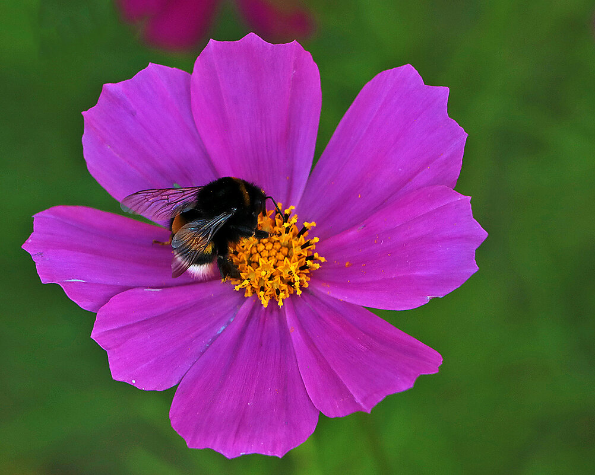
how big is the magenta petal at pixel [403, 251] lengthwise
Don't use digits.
Three centimetres
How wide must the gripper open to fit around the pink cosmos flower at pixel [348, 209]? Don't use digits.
Seven centimetres
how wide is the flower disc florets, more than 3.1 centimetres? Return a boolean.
False
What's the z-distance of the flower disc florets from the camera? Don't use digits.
Fourteen centimetres
